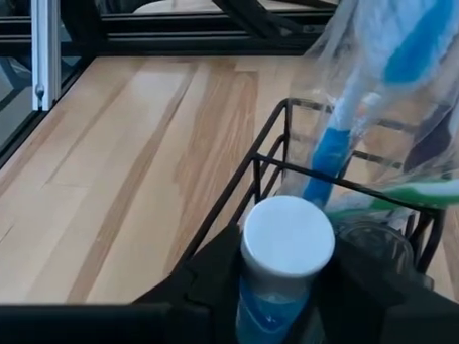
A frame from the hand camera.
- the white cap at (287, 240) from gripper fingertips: 1.2 inches
